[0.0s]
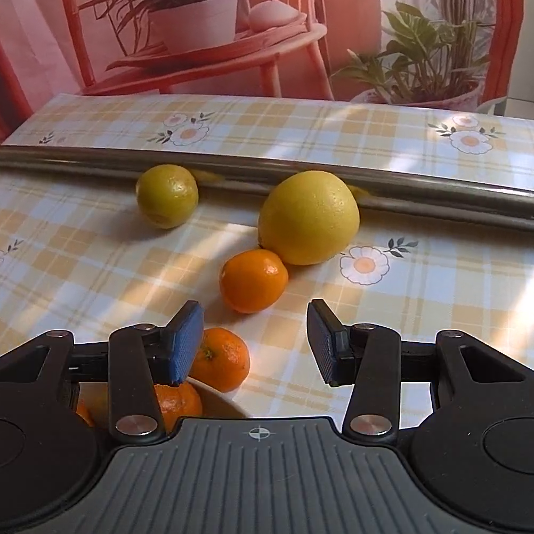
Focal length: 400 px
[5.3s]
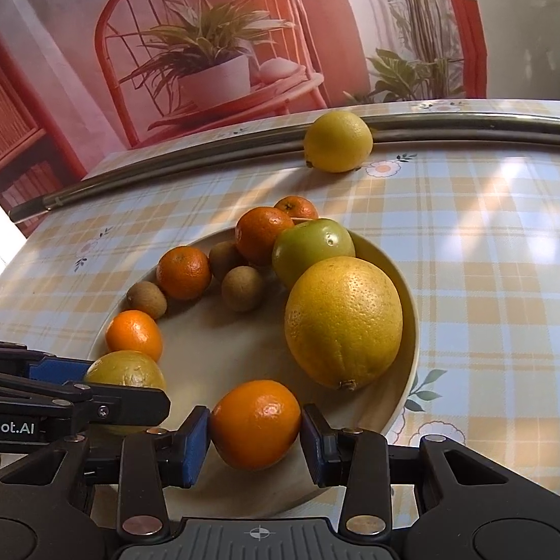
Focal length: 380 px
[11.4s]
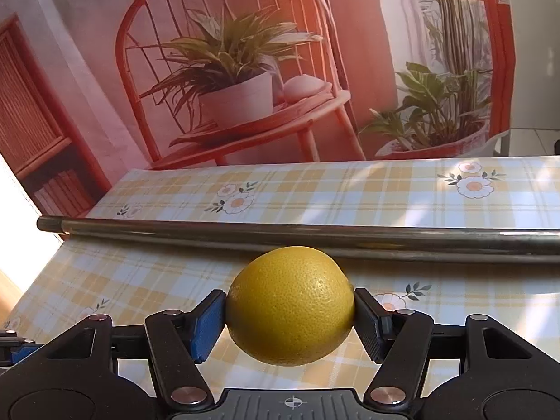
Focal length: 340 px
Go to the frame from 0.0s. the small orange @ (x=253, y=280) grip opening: 4 cm
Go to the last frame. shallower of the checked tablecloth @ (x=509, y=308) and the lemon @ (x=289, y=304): The lemon
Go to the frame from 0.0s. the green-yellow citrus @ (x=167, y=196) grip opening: 4 cm
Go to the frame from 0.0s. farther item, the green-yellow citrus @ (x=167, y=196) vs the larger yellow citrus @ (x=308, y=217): The green-yellow citrus
